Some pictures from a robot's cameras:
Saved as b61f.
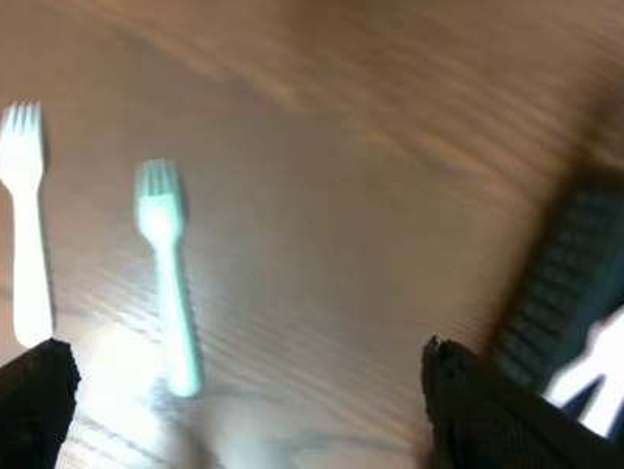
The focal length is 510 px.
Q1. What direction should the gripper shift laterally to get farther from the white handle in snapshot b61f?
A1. right

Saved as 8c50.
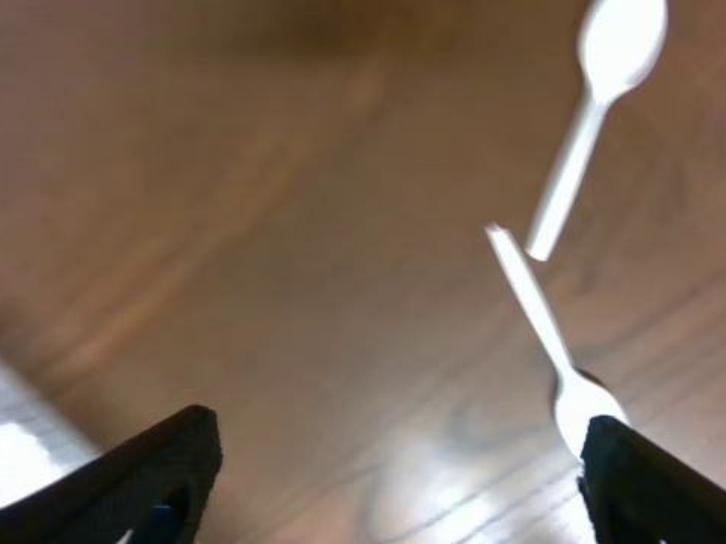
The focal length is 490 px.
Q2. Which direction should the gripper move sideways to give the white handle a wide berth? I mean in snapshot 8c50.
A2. left

